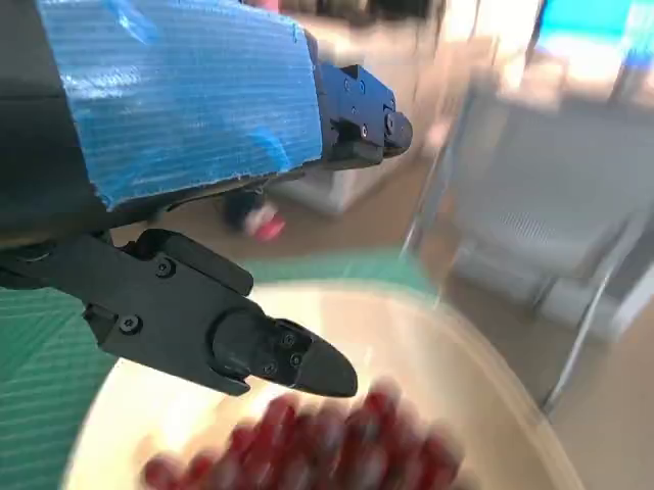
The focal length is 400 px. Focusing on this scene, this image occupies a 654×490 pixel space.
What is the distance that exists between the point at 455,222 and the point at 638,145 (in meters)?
0.44

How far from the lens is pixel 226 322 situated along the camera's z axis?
9.2 centimetres

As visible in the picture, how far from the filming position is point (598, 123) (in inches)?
31.22

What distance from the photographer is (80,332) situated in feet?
0.98

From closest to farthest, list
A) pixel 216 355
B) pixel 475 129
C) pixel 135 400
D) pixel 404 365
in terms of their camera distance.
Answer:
pixel 216 355
pixel 135 400
pixel 404 365
pixel 475 129

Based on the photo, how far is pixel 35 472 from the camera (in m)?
0.22

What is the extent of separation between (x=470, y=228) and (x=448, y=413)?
0.90 meters

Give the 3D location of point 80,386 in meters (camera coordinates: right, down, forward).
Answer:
(-0.162, 0.092, 0.263)

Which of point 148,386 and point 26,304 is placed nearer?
point 148,386

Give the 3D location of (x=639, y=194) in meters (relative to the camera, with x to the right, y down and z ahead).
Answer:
(0.642, -0.109, 0.812)

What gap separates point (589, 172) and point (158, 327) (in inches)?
38.80

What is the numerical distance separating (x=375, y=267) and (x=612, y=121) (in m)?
0.67

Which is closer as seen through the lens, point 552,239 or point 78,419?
point 78,419

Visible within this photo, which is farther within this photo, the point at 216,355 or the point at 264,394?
the point at 264,394

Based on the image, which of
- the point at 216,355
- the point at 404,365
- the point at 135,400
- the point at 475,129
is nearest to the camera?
the point at 216,355

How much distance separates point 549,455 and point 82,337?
31.7 cm

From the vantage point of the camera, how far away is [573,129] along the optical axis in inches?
32.30

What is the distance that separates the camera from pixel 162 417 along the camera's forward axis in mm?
229

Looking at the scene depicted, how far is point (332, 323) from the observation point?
306 mm

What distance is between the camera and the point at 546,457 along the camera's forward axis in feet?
0.71

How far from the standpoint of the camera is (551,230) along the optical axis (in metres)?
0.96

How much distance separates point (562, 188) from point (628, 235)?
0.552 ft

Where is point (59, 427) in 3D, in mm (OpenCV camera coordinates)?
(-160, 108, 239)
